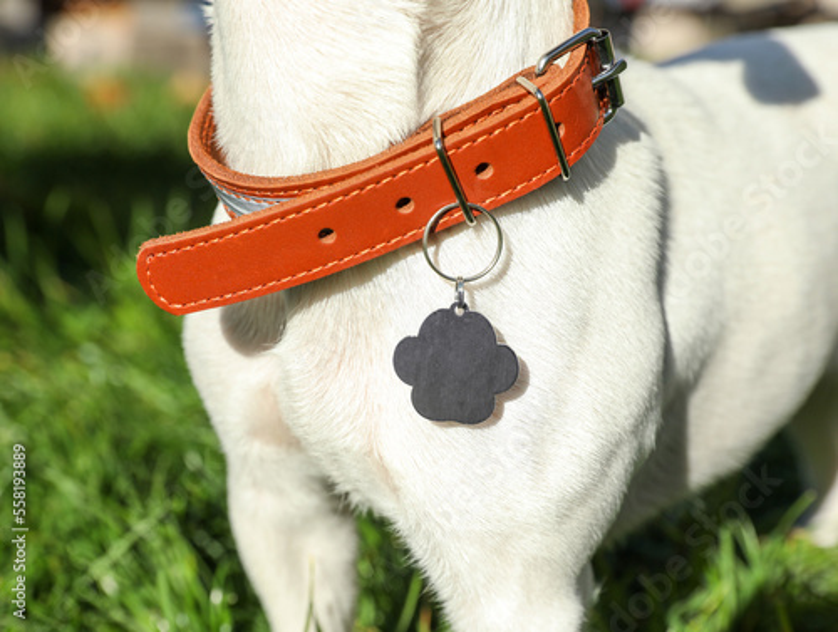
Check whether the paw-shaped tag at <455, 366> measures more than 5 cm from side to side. nope
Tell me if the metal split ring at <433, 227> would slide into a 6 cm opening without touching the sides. yep
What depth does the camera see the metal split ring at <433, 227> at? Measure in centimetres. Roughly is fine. 42 cm
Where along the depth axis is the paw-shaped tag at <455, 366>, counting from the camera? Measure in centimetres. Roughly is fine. 42 cm
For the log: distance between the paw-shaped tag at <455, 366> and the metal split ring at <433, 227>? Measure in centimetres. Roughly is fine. 4 cm
